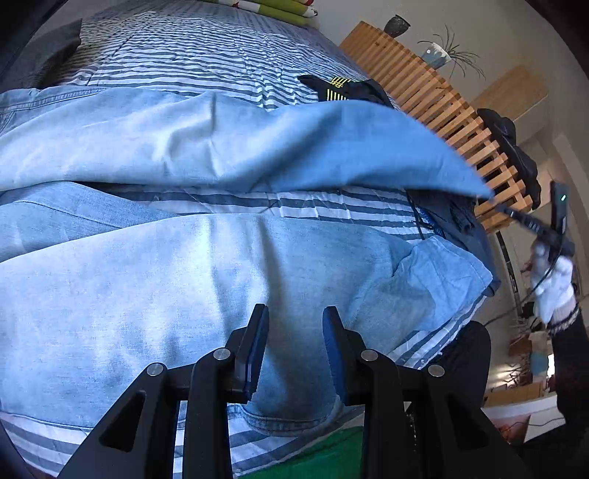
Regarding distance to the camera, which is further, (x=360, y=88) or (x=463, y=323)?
(x=360, y=88)

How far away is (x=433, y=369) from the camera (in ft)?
0.208

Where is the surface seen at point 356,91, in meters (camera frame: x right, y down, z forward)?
(0.129, -0.337, 0.381)

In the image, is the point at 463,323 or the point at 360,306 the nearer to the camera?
the point at 360,306

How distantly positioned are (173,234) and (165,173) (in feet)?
0.200

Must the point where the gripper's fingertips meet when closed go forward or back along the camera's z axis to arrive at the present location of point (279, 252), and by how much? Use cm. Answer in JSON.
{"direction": "forward", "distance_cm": 3.5}

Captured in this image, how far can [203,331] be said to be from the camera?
119 mm

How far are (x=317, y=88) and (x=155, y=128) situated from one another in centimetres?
34.3

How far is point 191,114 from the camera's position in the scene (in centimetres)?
17.0

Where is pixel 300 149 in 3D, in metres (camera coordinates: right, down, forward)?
(0.005, -0.098, 0.203)

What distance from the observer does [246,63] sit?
0.306 meters

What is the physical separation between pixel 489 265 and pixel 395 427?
0.495 metres

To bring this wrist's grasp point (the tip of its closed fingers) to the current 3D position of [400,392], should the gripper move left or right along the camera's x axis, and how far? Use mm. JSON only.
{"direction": "right", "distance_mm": 33}

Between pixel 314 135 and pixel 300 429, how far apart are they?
24.3 cm

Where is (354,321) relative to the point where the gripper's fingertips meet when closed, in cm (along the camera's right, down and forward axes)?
(4.7, 2.0, 3.7)

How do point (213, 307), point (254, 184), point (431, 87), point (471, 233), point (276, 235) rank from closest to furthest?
point (213, 307), point (276, 235), point (254, 184), point (471, 233), point (431, 87)

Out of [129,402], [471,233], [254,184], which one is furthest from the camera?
[471,233]

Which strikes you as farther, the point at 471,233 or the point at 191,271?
the point at 471,233

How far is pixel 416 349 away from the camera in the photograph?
22.8 centimetres

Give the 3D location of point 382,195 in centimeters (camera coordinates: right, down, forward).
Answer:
(13.5, -8.6, 32.6)

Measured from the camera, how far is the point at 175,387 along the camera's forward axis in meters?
0.062

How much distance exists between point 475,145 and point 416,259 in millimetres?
659

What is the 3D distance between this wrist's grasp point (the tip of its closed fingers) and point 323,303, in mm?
40

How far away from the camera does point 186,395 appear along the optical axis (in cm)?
6.3

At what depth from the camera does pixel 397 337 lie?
17.9cm

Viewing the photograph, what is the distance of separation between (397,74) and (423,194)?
84.1 cm

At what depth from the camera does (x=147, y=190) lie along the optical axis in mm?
154
